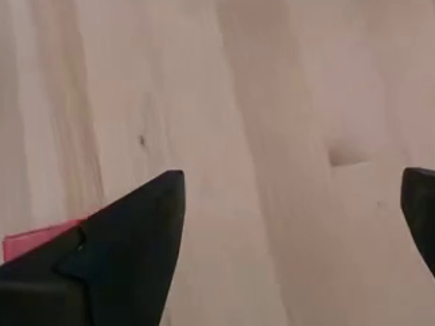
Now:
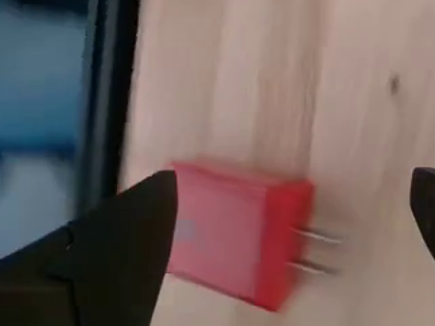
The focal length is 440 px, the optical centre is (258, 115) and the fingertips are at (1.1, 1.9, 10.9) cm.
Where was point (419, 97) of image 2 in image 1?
[157, 142]
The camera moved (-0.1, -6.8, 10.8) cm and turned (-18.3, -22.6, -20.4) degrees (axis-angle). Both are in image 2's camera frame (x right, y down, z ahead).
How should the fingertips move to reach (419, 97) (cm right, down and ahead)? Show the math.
In image 1: (157, 142)
Lens distortion: small
Corrected for the turn = (157, 142) rotated by (18.3, 22.6, 20.4) degrees = (353, -6)
Parallax in y = -6 - 97 = -103 px
Pixels from centre = -6 - 115 = -121 px
Depth = (focal length * move down - pixels from centre * move ahead) / parallax = (440 * (-6.8) - (-121) * 10.8) / (-103) = (-2992 - (-1306.8)) / (-103) = -1685.2 / (-103) = 16.4 cm
Right of the camera = (x - centre x) * depth / focal length = (419 - 258) * 16.4 / 440 = 6.0 cm
Down from the camera = (y - centre y) * depth / focal length = (97 - 115) * 16.4 / 440 = -0.7 cm
From the fingertips = (right, down, depth) - fingertips = (6.0, -0.7, 16.4) - (1.1, 1.9, 10.9) = (4.9, -2.6, 5.5) cm
Between the fingers? no
